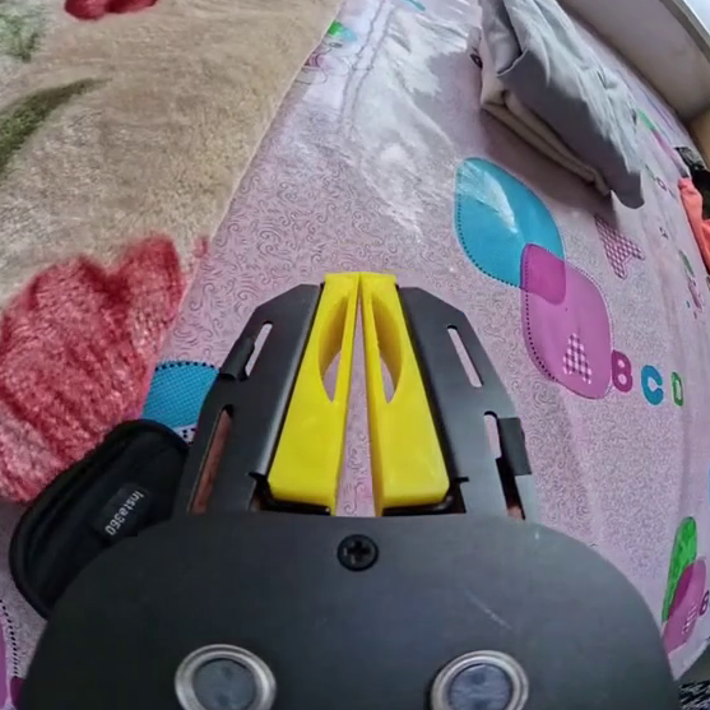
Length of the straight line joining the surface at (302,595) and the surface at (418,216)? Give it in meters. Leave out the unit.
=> 0.236
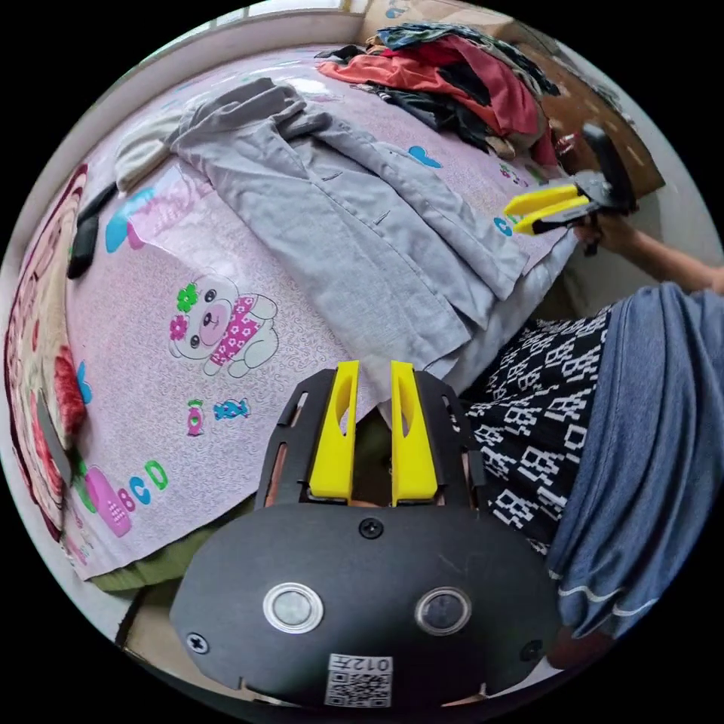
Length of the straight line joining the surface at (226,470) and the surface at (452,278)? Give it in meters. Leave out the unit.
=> 0.304
